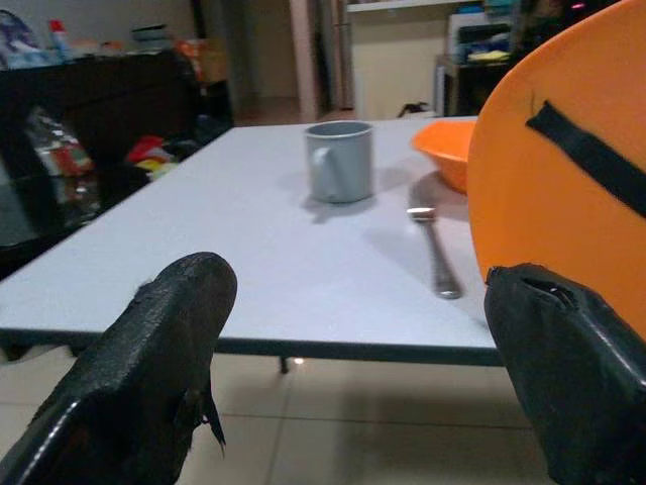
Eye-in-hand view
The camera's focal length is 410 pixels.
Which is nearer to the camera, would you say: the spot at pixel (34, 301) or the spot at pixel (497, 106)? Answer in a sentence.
The spot at pixel (497, 106) sits closer.
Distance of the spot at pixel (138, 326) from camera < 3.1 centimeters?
Nope
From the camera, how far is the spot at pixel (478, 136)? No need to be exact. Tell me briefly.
About 26 centimeters.
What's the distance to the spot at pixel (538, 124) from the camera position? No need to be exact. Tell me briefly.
About 24 centimeters from the camera.
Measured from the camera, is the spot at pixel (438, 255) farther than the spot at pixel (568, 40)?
Yep
